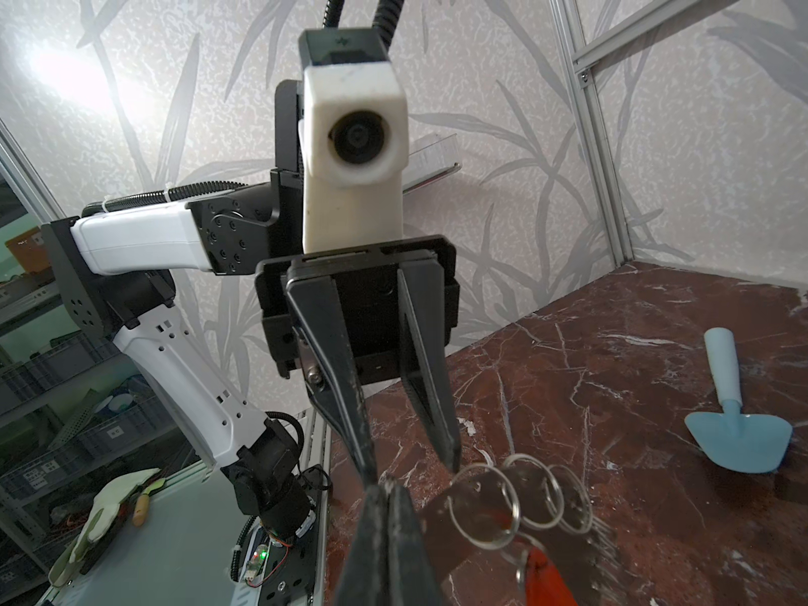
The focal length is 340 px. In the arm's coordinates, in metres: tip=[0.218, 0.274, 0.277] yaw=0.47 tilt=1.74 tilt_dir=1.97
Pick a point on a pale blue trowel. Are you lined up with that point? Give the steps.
Pale blue trowel: at (744, 443)
Spot straight below the gripper: below the image
Offset right in the image: about 0.263 m
Offset up in the image: about 0.196 m
Image right, in the arm's axes = (cos(yaw), sin(yaw)) = (cos(0.47), sin(0.47)) = (0.892, 0.453)
Image up, in the arm's axes = (-sin(yaw), cos(yaw)) = (-0.453, 0.892)
Move = offset right * image right + offset up * image up = 0.263 * (0.892, 0.453) + 0.196 * (-0.453, 0.892) = (0.146, 0.294) m
Target = tip + move = (0.218, 0.274) + (0.146, 0.294) = (0.364, 0.568) m
Distance to move = sqrt(0.146^2 + 0.294^2) = 0.328 m
Lined up (within 0.02 m)? 0.328 >= 0.02, so no
